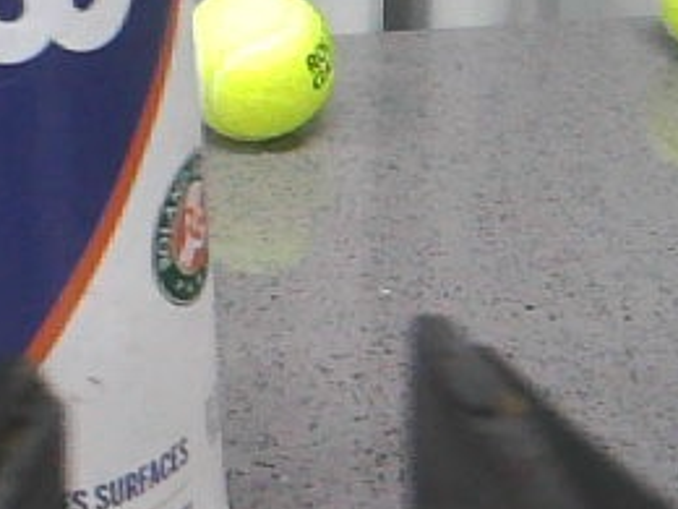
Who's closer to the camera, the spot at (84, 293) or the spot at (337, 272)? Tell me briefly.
I'd say the spot at (84, 293).
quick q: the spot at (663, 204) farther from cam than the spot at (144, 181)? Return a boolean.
true
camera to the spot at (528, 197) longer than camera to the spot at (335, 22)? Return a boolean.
false
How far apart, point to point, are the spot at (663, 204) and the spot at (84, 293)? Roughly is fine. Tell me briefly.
Around 13 in, point to point.
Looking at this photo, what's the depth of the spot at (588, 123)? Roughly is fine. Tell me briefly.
Maybe 23 in.
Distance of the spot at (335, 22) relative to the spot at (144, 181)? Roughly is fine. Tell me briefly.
Estimated: 18 in.
